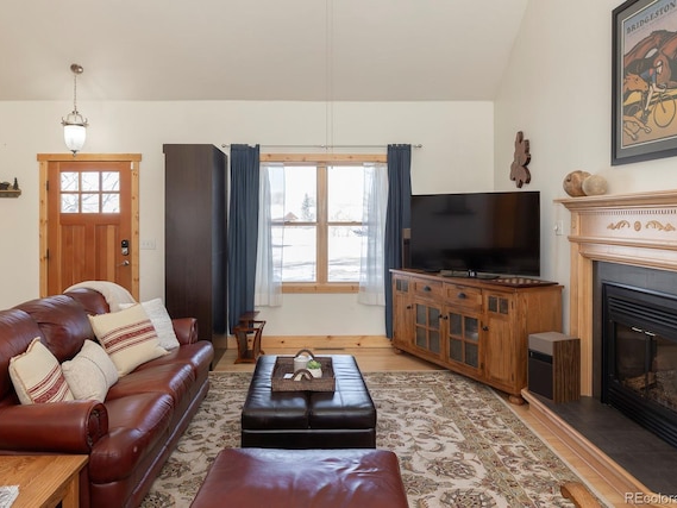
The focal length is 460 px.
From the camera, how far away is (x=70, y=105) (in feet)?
16.4

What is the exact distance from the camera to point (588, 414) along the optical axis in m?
3.04

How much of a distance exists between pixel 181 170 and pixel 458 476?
139 inches

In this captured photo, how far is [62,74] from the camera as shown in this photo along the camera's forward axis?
4.68 metres

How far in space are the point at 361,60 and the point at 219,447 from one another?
3.85 meters

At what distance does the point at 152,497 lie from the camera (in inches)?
88.9

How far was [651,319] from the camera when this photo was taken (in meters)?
2.84

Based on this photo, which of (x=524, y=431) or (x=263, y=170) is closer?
(x=524, y=431)

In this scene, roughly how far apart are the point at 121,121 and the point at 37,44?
3.37ft

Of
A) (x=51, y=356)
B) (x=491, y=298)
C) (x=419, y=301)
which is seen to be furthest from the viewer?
(x=419, y=301)

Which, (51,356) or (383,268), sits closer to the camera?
(51,356)

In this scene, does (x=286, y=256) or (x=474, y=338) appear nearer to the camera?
(x=474, y=338)

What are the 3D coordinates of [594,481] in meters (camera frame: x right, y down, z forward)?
(1.38, 1.23, 2.52)

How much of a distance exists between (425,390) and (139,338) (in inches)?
91.1

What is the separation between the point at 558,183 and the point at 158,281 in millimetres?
4162

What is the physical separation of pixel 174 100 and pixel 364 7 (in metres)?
2.33

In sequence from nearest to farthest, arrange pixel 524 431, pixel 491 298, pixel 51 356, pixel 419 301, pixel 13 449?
pixel 13 449, pixel 51 356, pixel 524 431, pixel 491 298, pixel 419 301

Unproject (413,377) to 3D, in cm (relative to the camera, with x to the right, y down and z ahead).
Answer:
(68, 113, 421)

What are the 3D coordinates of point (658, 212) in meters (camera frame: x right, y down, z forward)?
(1.80, -0.23, 2.64)

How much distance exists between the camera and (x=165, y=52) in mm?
4522

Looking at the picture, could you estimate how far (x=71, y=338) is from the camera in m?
2.64

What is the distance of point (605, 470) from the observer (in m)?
2.50

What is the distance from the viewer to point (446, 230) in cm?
447
